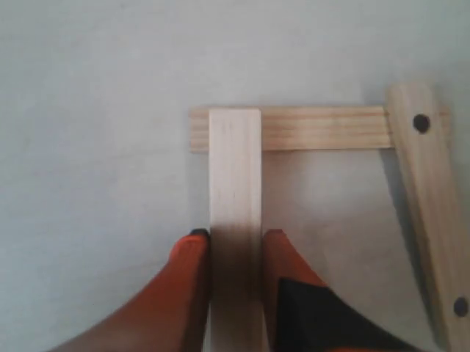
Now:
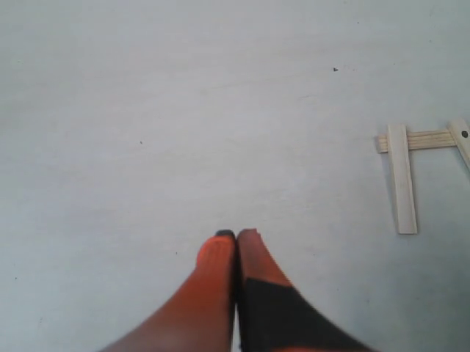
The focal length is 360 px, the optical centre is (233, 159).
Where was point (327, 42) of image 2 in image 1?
out of view
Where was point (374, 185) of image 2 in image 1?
hidden
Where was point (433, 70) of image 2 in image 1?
out of view
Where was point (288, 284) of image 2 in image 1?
on the gripper
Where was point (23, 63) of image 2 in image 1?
out of view
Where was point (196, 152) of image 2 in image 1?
out of view
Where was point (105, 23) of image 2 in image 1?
out of view
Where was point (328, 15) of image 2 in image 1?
out of view
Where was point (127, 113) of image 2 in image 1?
out of view
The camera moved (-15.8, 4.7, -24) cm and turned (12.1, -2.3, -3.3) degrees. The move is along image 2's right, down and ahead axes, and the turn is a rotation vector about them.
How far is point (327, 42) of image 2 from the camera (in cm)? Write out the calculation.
Match in image 1: out of view, so can't triangulate
Depth by eye ~ 41.7 cm
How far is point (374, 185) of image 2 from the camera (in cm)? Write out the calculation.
Match in image 1: hidden, so can't triangulate
Depth by eye ~ 36.8 cm
